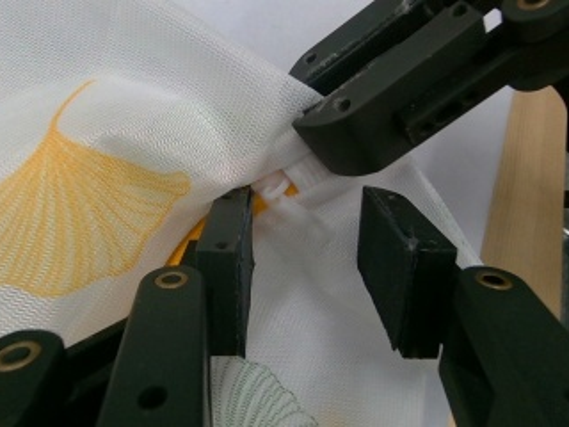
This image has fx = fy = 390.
Is the surface at [470, 159] less than 30 cm out from the lens? Answer: yep
Along the viewing direction, how far away is the surface at [470, 292], in cm? Answer: approximately 6.3 cm
Which has the lower depth value, the surface at [232, 34] or the surface at [528, 152]? Answer: the surface at [232, 34]
Tell me how far into the scene the surface at [287, 47] sits, measured from the camera. (Unit: cm) Answer: approximately 18.5 cm
How far into the scene is the surface at [285, 274], counting from the camera, in cm? Answer: approximately 12.9 cm
